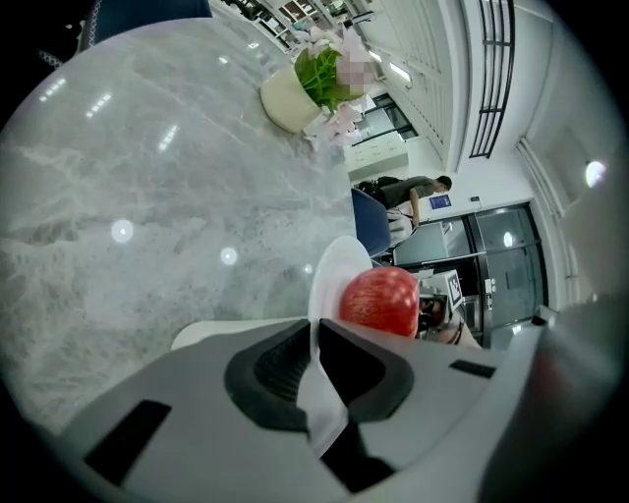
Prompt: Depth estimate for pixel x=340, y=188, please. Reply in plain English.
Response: Depth: 448 mm.

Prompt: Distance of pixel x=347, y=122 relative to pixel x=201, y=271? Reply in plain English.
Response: Around 325 mm.

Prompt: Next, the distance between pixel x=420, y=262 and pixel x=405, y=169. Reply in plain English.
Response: approx 2407 mm

